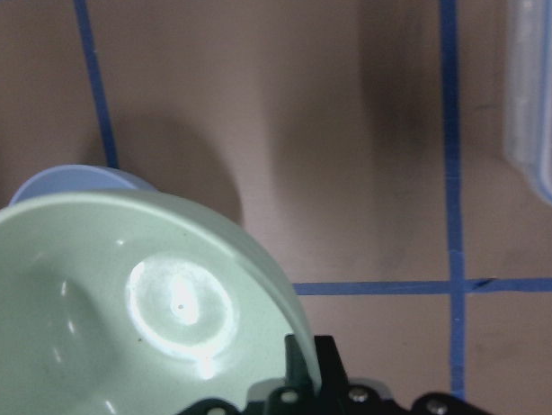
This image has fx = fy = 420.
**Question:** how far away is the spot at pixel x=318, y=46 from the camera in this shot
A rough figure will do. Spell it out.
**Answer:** twenty-seven centimetres

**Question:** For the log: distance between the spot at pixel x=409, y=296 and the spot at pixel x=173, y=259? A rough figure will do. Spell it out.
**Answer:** nineteen centimetres

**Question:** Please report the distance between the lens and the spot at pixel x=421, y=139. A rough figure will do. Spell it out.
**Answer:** twenty-seven centimetres

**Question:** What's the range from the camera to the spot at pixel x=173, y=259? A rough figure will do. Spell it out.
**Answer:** eighteen centimetres

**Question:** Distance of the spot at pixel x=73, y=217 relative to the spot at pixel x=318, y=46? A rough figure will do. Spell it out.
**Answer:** nineteen centimetres

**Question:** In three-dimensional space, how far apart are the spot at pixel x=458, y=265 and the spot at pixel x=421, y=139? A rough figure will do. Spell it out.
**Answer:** nine centimetres

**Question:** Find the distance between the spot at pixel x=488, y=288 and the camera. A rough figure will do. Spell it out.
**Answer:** twenty-eight centimetres

